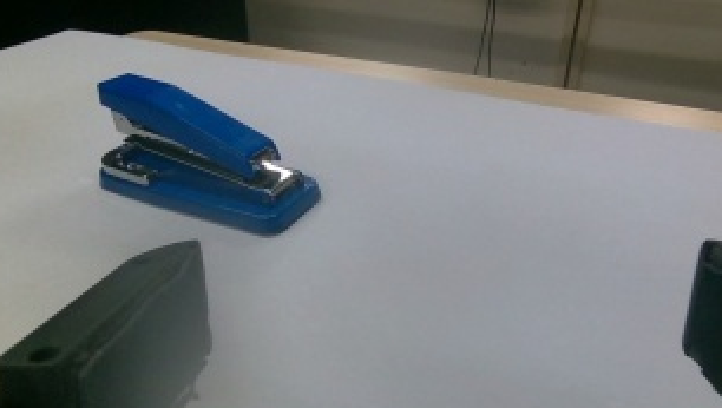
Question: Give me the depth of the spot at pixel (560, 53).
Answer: Close to 1.421m.

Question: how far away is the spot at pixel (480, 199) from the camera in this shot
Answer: 0.288m or so.

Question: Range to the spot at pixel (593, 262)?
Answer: I'd estimate 0.235m.

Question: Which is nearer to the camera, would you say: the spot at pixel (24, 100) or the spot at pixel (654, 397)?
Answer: The nearer one is the spot at pixel (654, 397).

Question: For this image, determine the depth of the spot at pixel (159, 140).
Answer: 0.306m.

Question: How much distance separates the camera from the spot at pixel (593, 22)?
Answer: About 1.353m from the camera.

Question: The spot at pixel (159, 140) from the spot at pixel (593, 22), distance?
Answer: ~1.361m

